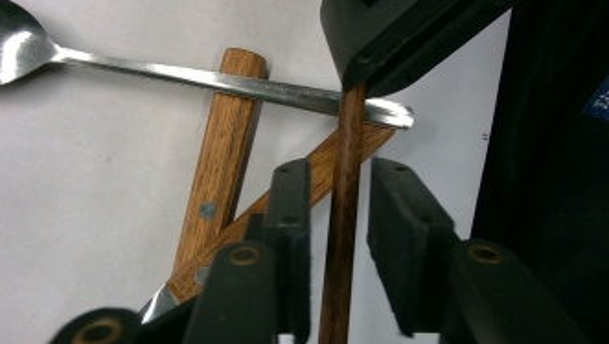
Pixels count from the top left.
Question: Can you see whether the thin wooden chopstick at (343, 219) or the spot at (424, 83) is farther from the camera?
Answer: the spot at (424, 83)

Question: The spot at (532, 249) — depth? Round it. Write numbers in words.
Answer: twenty centimetres

Question: the spot at (457, 155) further than 10 centimetres from cam
Write 1 for yes and 0 for no.
Answer: 1

Question: Checking: how far is the spot at (39, 276) from my camera right now? Round it. Write numbers in words.
Answer: fourteen centimetres

Question: Of the two, the spot at (37, 313) and the spot at (475, 83), which one is farther back?
Answer: the spot at (475, 83)

Question: need distance the spot at (37, 313) to the thin wooden chopstick at (343, 219)
Round it. Write numbers in words.
Answer: twelve centimetres

